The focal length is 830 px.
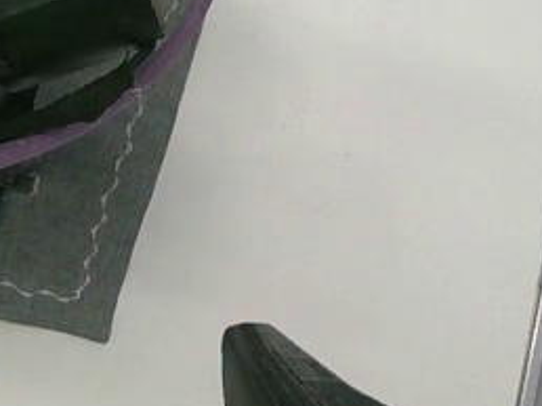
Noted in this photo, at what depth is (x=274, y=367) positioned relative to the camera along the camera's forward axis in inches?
4.50

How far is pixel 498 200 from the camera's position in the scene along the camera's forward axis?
1.858ft

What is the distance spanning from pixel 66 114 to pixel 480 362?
1.205ft

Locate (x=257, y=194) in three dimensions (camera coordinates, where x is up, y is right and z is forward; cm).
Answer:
(0.5, -1.0, 49.9)

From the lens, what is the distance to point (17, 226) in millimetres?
440

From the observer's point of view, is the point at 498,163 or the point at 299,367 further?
the point at 498,163

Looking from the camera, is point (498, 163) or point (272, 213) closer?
point (272, 213)

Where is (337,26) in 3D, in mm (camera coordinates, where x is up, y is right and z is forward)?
(109, 39, 533)

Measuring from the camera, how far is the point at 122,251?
18.19 inches

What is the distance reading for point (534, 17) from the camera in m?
0.593

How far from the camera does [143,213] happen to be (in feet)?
1.540

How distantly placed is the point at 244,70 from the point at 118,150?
0.093 meters

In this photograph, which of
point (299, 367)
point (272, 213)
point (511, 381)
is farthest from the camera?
point (511, 381)

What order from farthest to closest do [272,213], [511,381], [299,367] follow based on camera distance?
[511,381], [272,213], [299,367]

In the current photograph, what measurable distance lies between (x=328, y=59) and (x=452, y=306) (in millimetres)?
172

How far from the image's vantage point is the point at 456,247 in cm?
55.0

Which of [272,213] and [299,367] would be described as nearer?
[299,367]

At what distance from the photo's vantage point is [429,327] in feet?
1.758

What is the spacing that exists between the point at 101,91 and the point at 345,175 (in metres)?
0.278

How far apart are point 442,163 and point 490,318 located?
103 millimetres

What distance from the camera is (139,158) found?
1.549 ft

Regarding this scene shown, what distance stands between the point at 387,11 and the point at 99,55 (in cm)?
33.8

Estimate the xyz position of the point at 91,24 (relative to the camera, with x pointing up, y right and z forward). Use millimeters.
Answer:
(50, -50, 226)
